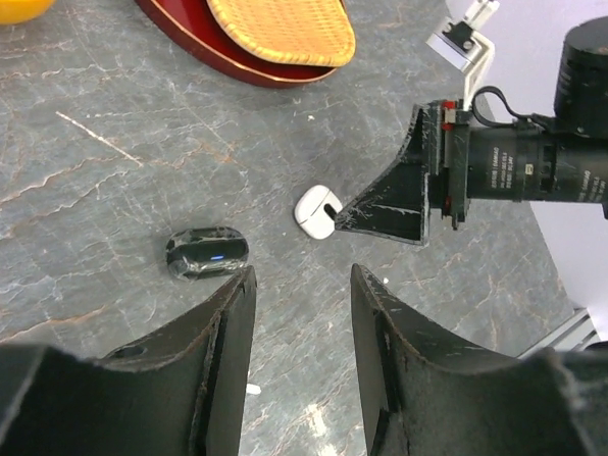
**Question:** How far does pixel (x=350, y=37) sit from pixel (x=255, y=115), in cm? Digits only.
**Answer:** 18.8

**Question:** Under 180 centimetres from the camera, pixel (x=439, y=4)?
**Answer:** Yes.

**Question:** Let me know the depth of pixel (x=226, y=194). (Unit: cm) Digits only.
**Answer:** 35.8

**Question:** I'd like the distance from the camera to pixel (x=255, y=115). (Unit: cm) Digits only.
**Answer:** 40.9

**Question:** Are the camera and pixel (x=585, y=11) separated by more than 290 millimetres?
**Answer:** Yes.

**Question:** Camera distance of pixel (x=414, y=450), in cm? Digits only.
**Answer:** 6.7

